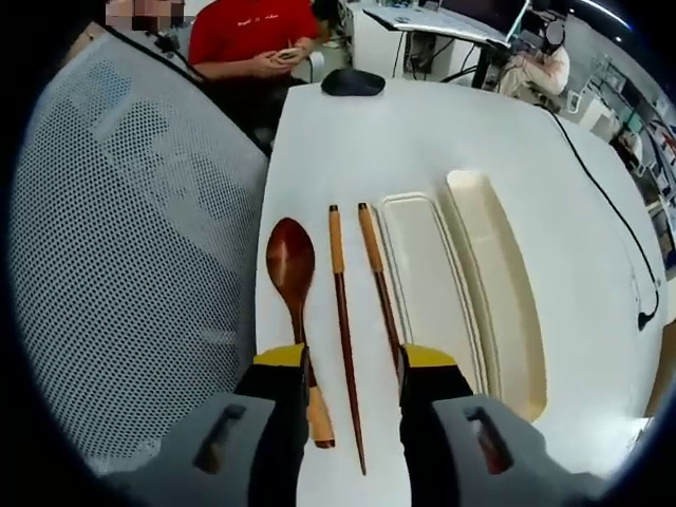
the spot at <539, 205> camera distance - 19.5 cm
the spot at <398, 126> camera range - 25.0 cm
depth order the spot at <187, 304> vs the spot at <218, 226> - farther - the spot at <218, 226>
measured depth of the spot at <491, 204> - 17.7 cm
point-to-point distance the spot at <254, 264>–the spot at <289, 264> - 6.7 cm
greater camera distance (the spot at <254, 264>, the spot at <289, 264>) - the spot at <254, 264>
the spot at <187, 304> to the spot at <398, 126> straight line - 29.6 cm
